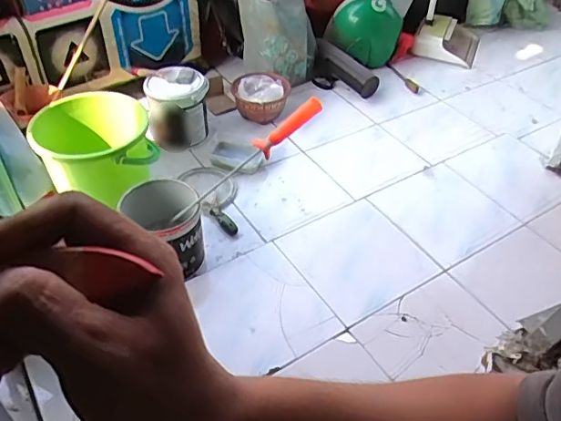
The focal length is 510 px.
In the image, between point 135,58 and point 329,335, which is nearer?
point 329,335

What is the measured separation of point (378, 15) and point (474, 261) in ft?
3.711

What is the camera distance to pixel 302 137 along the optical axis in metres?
1.626

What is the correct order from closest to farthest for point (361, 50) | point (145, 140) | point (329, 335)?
point (329, 335) → point (145, 140) → point (361, 50)

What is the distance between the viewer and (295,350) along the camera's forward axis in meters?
1.054

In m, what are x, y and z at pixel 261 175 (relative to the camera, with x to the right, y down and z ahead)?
(-0.055, -0.103, 1.509)

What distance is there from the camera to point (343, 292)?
3.800ft

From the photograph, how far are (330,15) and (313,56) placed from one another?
0.907 ft

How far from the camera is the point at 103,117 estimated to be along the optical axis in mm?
1377

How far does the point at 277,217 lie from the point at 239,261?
0.668 ft

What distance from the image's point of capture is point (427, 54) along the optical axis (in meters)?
2.042

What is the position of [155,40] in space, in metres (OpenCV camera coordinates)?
(-0.442, -0.599, 1.806)

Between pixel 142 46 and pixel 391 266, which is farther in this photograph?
pixel 142 46

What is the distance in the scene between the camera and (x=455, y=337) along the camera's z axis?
107.2 centimetres

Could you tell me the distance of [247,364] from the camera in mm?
1022

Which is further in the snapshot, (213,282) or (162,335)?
(213,282)

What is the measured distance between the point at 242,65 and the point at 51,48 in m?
0.653

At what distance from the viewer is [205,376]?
0.205 m

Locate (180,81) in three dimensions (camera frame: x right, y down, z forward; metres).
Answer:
(-0.305, -0.395, 1.568)

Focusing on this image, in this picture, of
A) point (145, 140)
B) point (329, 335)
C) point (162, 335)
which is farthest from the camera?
point (145, 140)

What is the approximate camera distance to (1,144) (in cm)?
138.8

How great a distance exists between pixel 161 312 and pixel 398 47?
2.093 metres

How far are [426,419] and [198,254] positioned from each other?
3.175 ft
